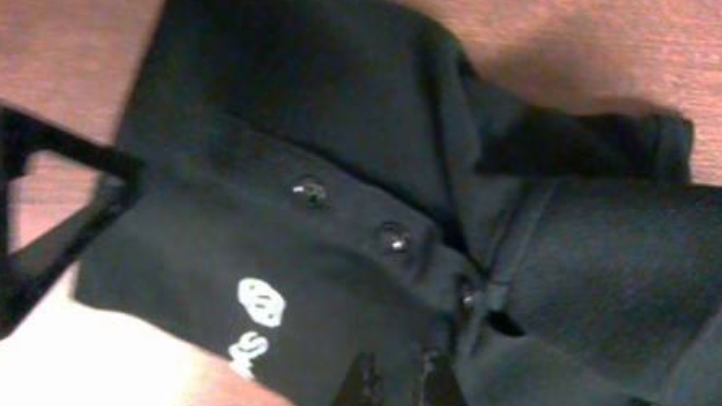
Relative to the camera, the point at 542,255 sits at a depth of 7.8in.
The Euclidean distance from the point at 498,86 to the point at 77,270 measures 9.0in.
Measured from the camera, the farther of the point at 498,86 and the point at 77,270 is the point at 77,270.
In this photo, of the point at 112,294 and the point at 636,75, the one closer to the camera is the point at 636,75.
